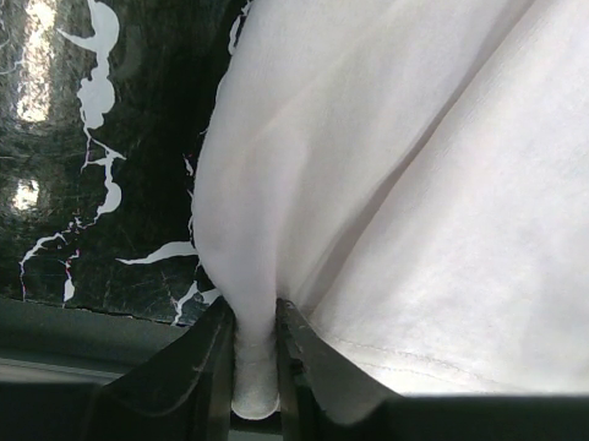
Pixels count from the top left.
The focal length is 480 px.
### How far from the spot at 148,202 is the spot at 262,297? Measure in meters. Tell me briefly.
0.041 m or so.

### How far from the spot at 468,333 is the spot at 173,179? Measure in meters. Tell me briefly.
0.109 m or so.

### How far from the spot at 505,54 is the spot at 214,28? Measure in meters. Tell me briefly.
0.074 m or so.

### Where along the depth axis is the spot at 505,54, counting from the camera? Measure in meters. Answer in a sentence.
I'd say 0.129 m.

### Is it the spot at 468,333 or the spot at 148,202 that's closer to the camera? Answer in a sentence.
The spot at 148,202 is closer.

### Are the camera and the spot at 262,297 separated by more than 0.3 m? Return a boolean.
false

